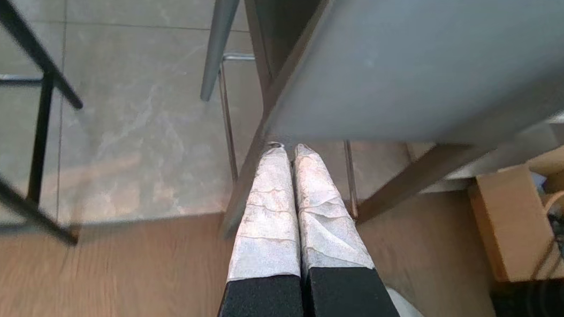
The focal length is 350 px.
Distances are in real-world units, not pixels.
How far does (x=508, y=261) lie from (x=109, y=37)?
50.56 inches

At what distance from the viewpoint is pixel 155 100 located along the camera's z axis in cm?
99.1

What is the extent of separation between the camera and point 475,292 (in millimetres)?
1060

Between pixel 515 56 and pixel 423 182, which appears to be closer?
pixel 515 56

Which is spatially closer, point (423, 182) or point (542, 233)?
point (423, 182)

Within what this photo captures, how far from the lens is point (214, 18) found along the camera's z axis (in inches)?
29.56

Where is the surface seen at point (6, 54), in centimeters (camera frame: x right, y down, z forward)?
(-75.4, -28.5, 91.0)

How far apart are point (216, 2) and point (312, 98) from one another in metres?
0.470

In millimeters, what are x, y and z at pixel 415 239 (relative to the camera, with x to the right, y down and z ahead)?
(401, 246, 1067)

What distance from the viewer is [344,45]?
0.947 ft

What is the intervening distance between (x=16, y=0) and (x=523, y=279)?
1.594m

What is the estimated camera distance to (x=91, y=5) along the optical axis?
1056 millimetres

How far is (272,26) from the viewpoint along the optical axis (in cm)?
44.1

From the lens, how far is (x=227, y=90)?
1076 mm

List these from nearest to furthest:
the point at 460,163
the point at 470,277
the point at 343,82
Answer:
the point at 343,82 < the point at 460,163 < the point at 470,277

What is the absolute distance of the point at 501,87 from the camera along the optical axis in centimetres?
37.9

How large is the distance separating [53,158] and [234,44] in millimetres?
647

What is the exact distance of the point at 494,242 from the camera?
99.5cm

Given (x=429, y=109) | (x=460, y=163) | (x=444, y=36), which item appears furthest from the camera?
(x=460, y=163)

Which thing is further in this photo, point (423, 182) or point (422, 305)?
point (422, 305)

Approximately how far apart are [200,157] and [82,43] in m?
0.491

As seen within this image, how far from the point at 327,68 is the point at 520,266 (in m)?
0.908

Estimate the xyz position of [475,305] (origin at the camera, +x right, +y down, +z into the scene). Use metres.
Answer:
(0.572, 0.436, 1.042)
